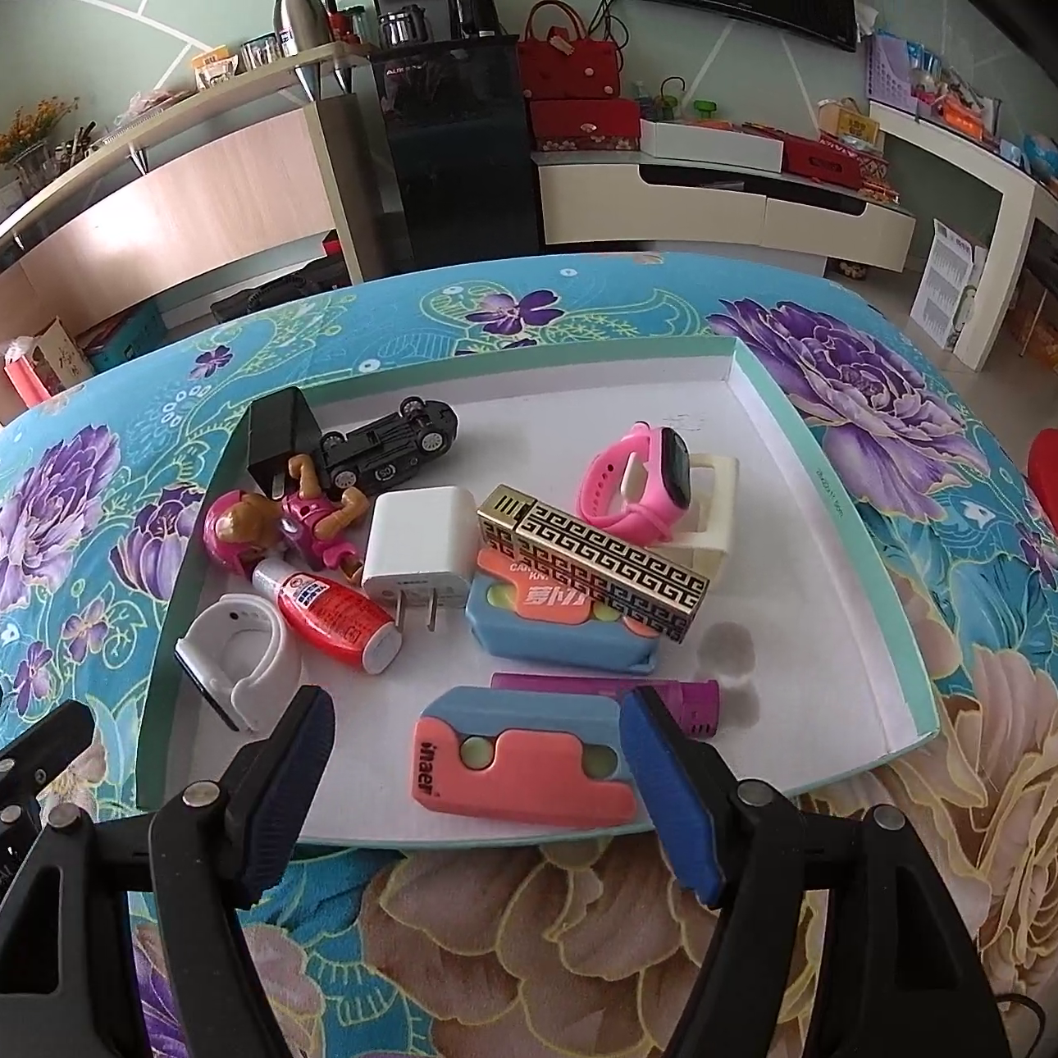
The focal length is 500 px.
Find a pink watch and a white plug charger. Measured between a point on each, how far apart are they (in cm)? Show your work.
Pink watch: at (636, 476), depth ≈ 18.1 cm
White plug charger: at (419, 544), depth ≈ 18.8 cm
Offset in the image plane ≈ 8.6 cm
Depth offset = 18.8 - 18.1 = 0.7 cm
Distance = √(offset in the image plane² + depth offset²) = √(8.6² + 0.7²) = 8.6 cm
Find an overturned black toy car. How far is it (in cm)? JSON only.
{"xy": [394, 440], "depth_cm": 23.2}
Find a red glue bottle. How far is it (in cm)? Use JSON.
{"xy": [331, 610], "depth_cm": 18.6}
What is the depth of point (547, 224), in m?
1.068
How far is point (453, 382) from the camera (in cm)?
26.7
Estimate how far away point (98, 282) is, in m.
1.095
